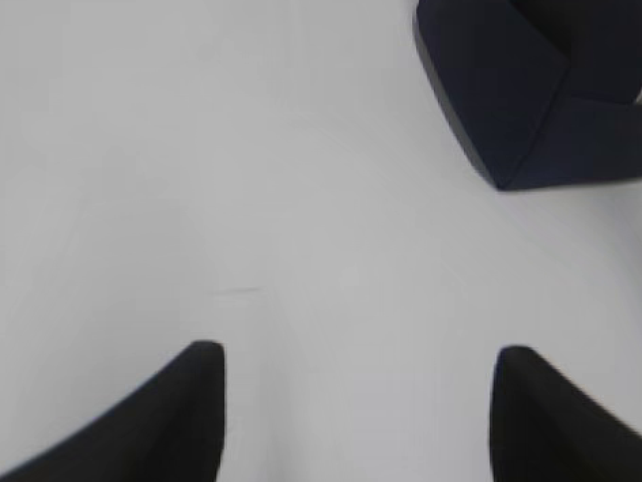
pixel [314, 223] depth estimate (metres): 0.478
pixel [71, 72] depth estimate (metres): 0.566
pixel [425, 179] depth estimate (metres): 0.508
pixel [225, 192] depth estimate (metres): 0.494
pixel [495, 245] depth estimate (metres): 0.469
